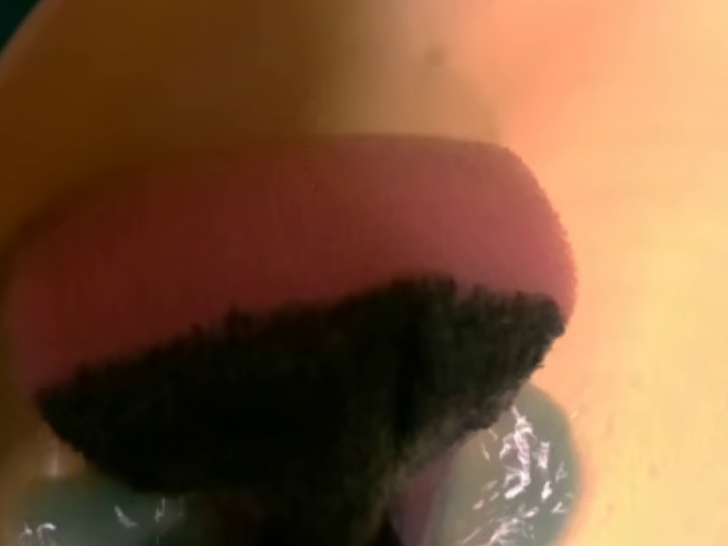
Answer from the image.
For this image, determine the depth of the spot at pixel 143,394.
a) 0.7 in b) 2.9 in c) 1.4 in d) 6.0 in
b
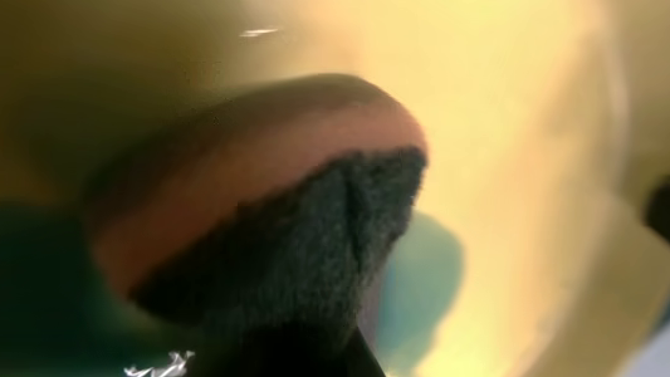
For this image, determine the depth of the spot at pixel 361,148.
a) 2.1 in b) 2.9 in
b
